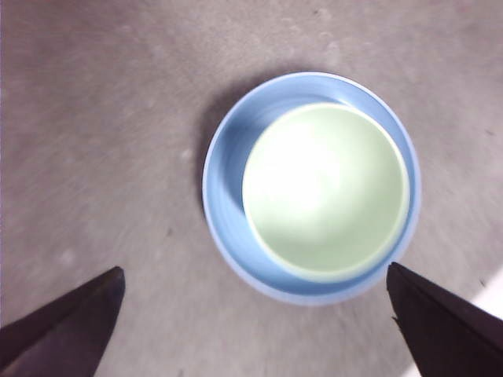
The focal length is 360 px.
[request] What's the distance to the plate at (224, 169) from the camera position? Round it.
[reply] approximately 12 in
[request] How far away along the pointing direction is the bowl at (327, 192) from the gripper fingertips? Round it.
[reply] approximately 8 in
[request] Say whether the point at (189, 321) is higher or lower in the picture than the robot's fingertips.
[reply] lower
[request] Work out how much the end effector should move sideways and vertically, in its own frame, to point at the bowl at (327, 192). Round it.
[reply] 3 in right, then 2 in down
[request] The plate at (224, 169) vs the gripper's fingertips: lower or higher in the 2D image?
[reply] higher
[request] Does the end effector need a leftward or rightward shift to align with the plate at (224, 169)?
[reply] left
